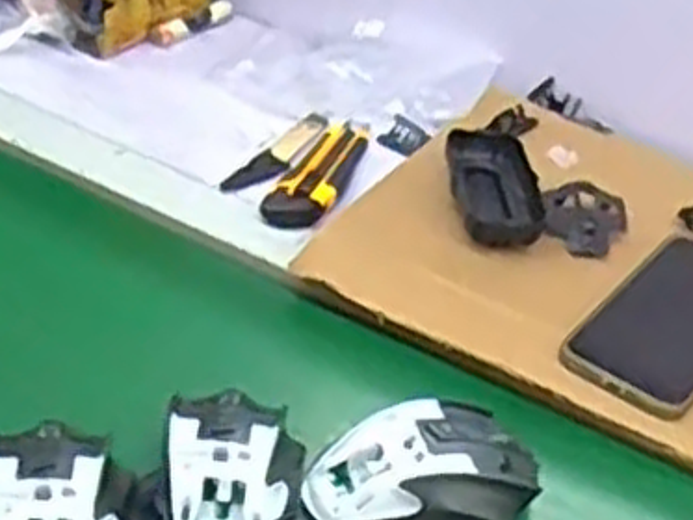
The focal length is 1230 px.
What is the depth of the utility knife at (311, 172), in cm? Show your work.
Edge pixels: (363, 127), (275, 228)
Physical size across the line of sight ~ 9.1 cm
Size in pixels = sqrt((363 - 275)**2 + (228 - 127)**2) = 134 px
Depth = focal length * physical size / size in pixels = 1230 * 9.1 / 134 = 83.5 cm
